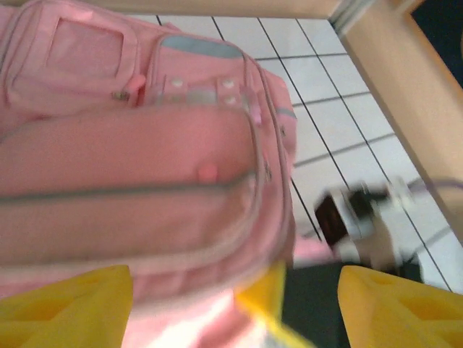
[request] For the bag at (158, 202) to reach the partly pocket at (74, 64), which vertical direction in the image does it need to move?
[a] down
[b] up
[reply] [b]
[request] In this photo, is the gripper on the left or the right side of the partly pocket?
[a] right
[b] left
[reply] [a]
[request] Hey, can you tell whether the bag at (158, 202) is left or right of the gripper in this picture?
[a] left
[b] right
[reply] [a]
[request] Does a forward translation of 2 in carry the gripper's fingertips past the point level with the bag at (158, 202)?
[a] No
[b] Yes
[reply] [a]
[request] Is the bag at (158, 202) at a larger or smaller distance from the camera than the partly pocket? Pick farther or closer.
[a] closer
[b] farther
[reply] [a]
